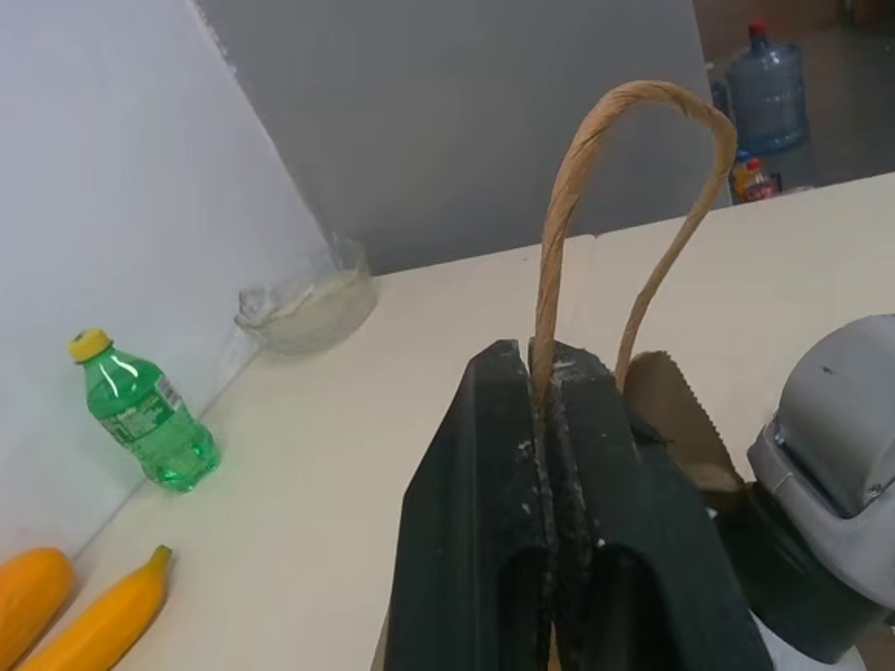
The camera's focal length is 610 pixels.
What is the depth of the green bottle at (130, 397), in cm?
52.8
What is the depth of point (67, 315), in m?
0.554
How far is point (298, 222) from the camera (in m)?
0.842
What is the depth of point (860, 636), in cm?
17.6
